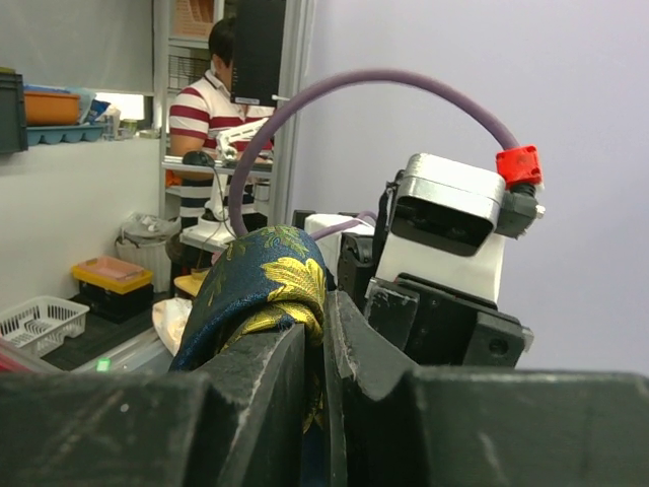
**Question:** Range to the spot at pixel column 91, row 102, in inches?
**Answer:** ~91.6 in

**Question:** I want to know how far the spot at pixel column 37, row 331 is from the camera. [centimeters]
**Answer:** ~205.9 cm

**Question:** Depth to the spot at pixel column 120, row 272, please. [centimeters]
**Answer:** ~234.1 cm

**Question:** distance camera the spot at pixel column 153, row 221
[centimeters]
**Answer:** ~258.9 cm

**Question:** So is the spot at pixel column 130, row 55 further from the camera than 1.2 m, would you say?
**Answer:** yes

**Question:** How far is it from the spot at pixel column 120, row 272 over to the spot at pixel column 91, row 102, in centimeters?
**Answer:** ~91.7 cm

